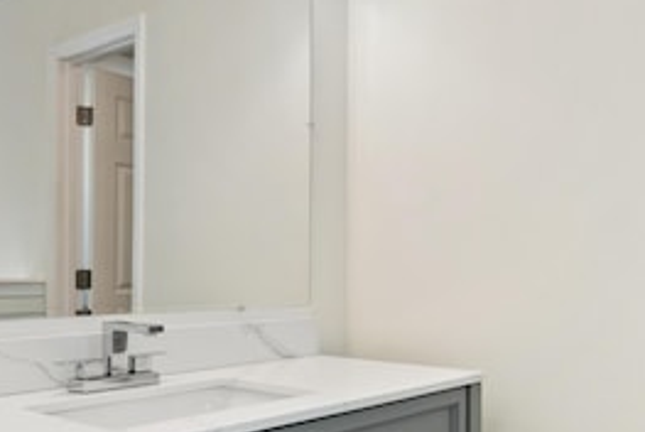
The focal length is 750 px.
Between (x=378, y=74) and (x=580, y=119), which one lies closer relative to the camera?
(x=580, y=119)

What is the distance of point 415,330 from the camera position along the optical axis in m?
2.03

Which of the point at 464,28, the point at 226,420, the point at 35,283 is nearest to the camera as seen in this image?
the point at 226,420

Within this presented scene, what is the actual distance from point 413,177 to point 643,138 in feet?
2.19

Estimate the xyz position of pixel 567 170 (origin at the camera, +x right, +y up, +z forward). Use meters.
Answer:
(0.58, 0.11, 1.72)

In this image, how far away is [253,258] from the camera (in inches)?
79.4

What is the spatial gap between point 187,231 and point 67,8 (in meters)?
0.54

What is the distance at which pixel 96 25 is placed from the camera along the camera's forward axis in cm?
180

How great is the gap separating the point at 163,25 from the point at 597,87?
1023 millimetres

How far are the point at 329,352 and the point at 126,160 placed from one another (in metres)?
0.79

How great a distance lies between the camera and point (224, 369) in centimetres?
189

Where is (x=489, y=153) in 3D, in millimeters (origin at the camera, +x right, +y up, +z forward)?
(428, 157, 1885)

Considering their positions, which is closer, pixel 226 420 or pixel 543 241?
pixel 226 420

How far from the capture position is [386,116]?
2.16m

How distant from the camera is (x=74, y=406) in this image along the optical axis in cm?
145

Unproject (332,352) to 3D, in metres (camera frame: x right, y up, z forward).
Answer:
(0.04, -0.40, 2.18)

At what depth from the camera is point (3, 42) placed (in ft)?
5.43

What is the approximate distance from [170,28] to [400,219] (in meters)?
0.75

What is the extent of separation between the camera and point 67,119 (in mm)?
1709

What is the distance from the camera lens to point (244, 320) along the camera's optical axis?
1.97 metres

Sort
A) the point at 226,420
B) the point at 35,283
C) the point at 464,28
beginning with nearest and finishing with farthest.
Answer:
the point at 226,420 → the point at 35,283 → the point at 464,28

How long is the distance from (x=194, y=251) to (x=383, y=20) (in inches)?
33.3
